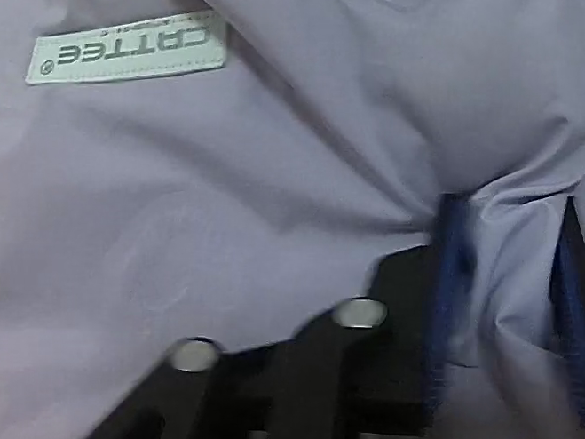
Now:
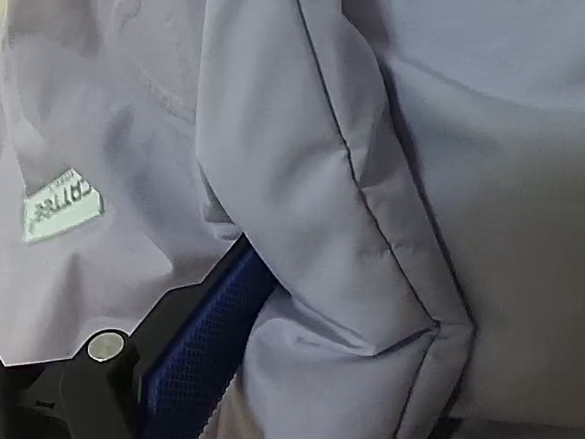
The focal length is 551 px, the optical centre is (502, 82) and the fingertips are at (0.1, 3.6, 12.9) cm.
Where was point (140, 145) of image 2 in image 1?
[314, 14]
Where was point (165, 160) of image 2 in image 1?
[336, 35]
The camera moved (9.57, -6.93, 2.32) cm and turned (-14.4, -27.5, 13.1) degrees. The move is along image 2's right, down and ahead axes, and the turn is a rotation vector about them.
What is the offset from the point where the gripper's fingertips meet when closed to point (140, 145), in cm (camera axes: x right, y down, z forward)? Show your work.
In image 1: (314, 14)
Lens distortion: too large to triangulate
Depth ≈ 11.8 cm
Right of the camera ≈ -9.2 cm
Down from the camera ≈ 1.6 cm
Offset = (right, down, depth) - fingertips = (-9.2, 1.6, 11.8) - (0.1, 3.6, 12.9) = (-9.3, -2.0, -1.1) cm
Would the fingertips close on that exact spot? no
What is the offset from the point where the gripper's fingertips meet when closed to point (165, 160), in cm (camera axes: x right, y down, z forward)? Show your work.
In image 1: (336, 35)
Lens distortion: too large to triangulate
Depth ≈ 11.8 cm
Right of the camera ≈ -8.4 cm
Down from the camera ≈ 1.9 cm
Offset = (right, down, depth) - fingertips = (-8.4, 1.9, 11.8) - (0.1, 3.6, 12.9) = (-8.5, -1.7, -1.1) cm
Would the fingertips close on that exact spot? no
